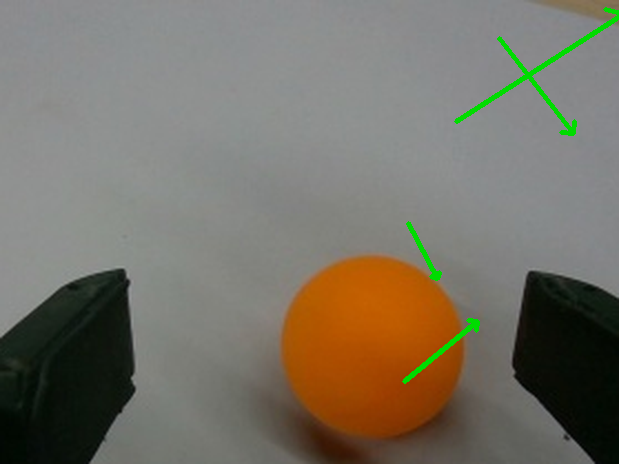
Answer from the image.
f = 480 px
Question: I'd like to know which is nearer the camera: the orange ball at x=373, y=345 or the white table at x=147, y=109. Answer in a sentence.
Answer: Weighing the orange ball at x=373, y=345 against the white table at x=147, y=109 for camera distance, the nearer is the orange ball.

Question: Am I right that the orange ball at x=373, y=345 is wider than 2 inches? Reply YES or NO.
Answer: NO

